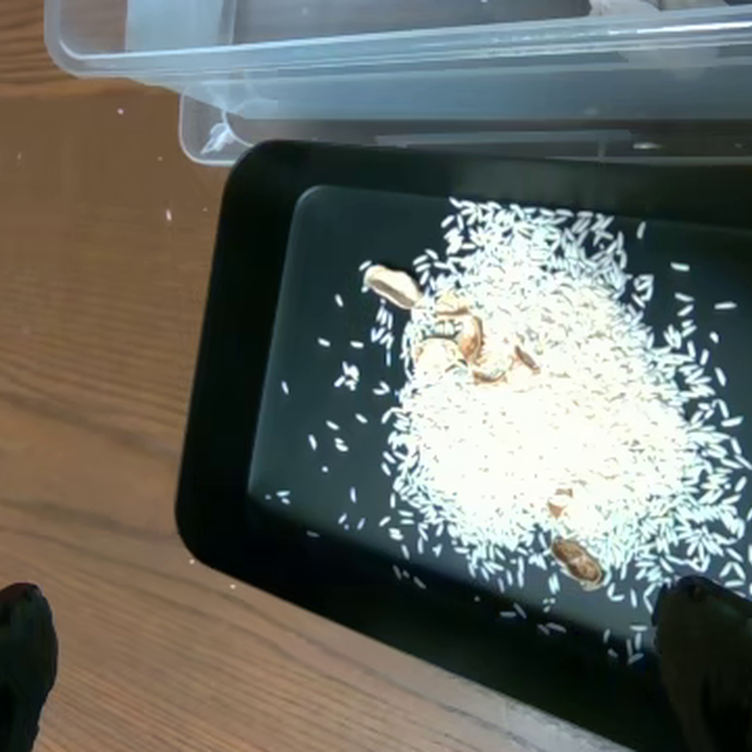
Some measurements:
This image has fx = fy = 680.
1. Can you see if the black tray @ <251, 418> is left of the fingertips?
yes
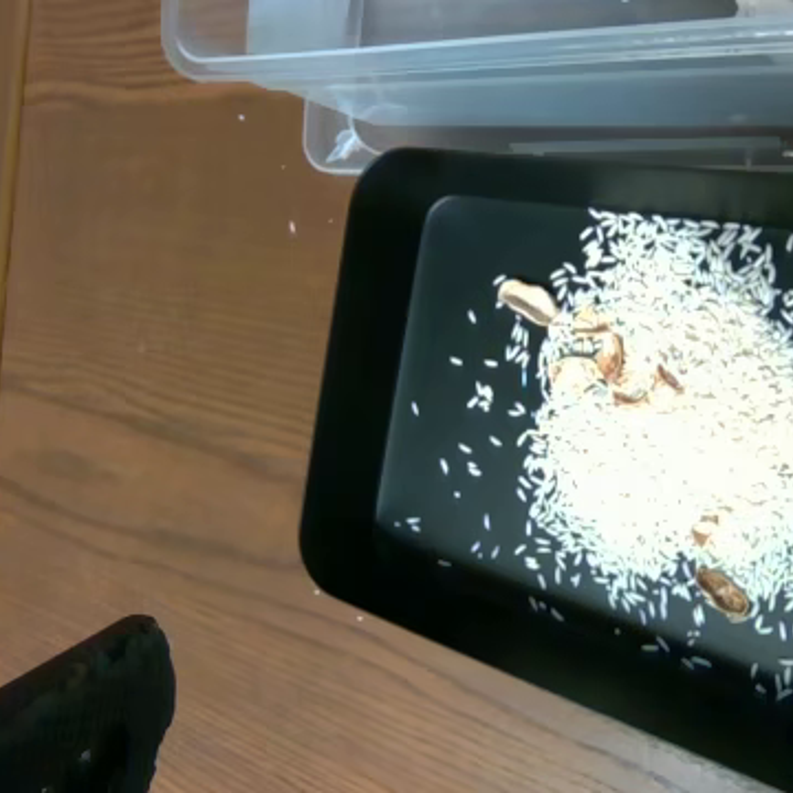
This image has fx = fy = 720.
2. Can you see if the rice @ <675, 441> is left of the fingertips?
no
